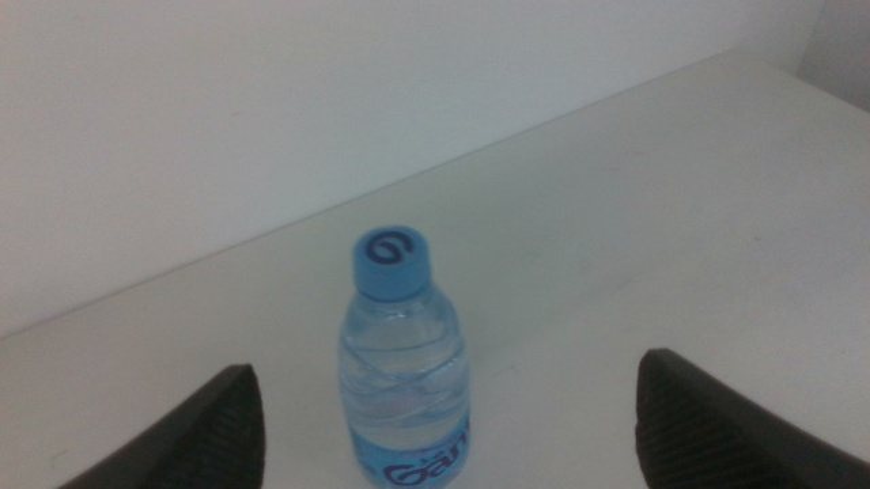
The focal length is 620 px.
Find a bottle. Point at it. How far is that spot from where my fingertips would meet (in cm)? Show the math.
Where the fingertips would meet: pixel (455, 405), depth: about 11.9 cm
Bottle: pixel (403, 360), depth: about 26.3 cm
Forward = object depth - fingertip depth = 26.3 - 11.9 = 14.4 cm
Right of the fingertips: about -1.7 cm
Down from the fingertips: about 1.9 cm
Straight-line distance = sqrt(forward^2 + right^2 + down^2) = sqrt(14.4^2 + (-1.7)^2 + 1.9^2) = 14.6 cm
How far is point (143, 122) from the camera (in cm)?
40.9
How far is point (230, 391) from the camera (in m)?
0.103
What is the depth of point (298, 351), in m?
0.417
